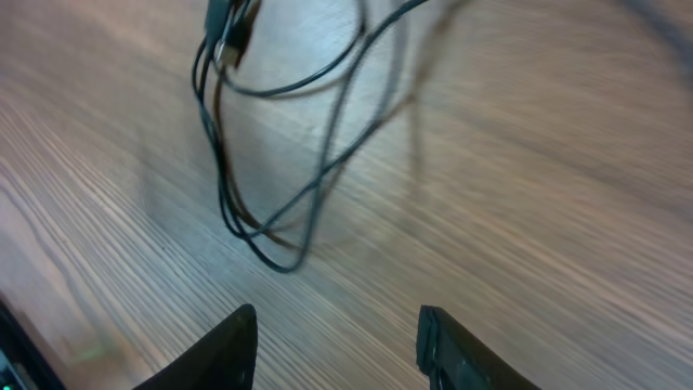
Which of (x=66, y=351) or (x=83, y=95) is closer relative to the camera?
(x=83, y=95)

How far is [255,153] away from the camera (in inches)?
9.72

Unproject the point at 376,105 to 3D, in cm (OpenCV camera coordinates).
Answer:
(2.0, -5.2, 20.6)

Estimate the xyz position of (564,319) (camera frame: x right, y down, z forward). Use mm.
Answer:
(106, 60, 167)

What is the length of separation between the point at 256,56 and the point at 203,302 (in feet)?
0.62

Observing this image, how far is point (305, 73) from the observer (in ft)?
0.74

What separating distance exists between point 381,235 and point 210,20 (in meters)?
0.20

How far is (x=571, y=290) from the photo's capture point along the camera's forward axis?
16.5cm

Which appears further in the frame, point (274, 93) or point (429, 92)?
point (274, 93)

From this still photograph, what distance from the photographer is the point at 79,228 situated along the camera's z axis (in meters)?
0.35

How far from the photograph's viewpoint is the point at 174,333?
0.29 metres

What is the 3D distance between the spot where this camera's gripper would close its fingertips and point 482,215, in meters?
0.12

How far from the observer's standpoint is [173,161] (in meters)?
0.28

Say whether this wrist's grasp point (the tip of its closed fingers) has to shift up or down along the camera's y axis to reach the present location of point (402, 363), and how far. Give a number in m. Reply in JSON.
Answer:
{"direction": "down", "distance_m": 0.063}

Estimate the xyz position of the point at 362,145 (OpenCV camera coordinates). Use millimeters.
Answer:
(11, -29, 211)

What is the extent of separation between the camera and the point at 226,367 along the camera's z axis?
0.07 meters

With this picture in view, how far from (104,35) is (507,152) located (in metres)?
0.36

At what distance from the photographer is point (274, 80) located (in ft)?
0.78

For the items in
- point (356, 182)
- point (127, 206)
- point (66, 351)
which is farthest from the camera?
point (66, 351)

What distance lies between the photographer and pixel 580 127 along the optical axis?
0.532 ft

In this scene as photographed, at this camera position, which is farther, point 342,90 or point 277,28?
point 277,28

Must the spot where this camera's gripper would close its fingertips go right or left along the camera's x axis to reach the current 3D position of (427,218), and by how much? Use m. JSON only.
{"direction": "right", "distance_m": 0.047}

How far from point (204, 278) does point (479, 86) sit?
9.20 inches

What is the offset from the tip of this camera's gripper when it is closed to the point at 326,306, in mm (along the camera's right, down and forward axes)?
(-10, 37, 130)

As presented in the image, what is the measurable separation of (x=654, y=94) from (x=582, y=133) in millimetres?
30

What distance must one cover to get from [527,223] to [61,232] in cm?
42.9

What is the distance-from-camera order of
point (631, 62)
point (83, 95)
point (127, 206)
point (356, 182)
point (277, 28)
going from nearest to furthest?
point (631, 62)
point (356, 182)
point (277, 28)
point (127, 206)
point (83, 95)
